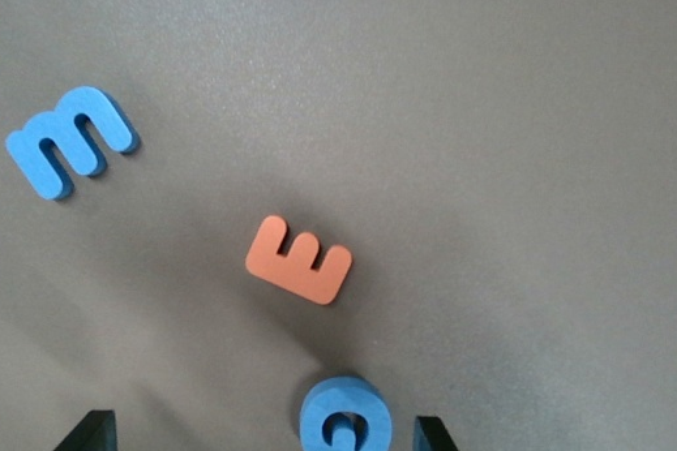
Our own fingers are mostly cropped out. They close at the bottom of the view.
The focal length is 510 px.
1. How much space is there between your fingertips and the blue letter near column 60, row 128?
About 0.119 m.
